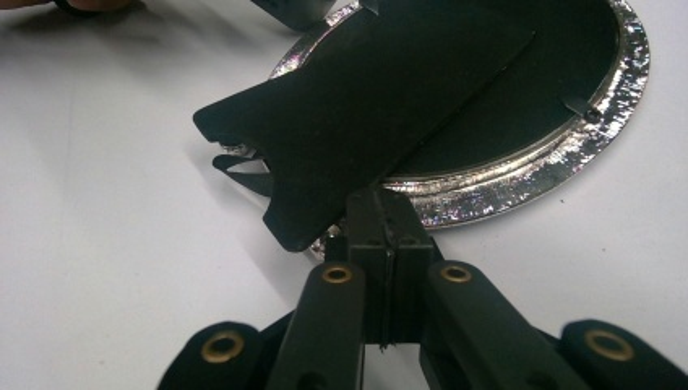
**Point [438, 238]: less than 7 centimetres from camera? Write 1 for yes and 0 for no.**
0

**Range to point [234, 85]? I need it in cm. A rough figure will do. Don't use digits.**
sixteen centimetres

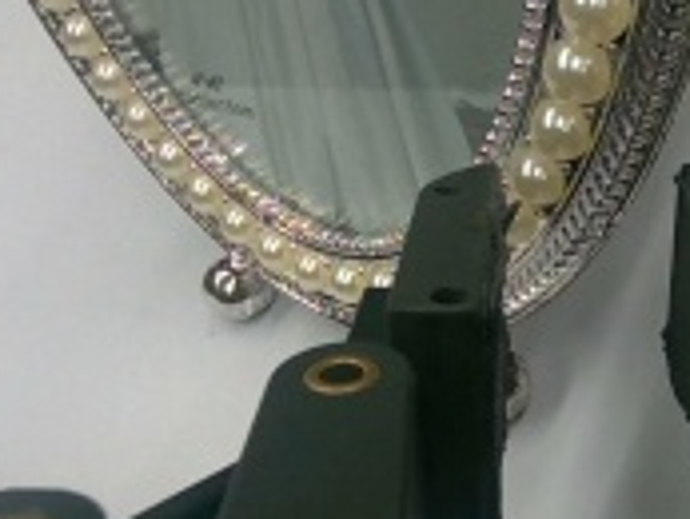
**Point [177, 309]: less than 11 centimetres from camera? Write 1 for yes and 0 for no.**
0

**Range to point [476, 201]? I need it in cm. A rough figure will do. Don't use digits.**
nine centimetres

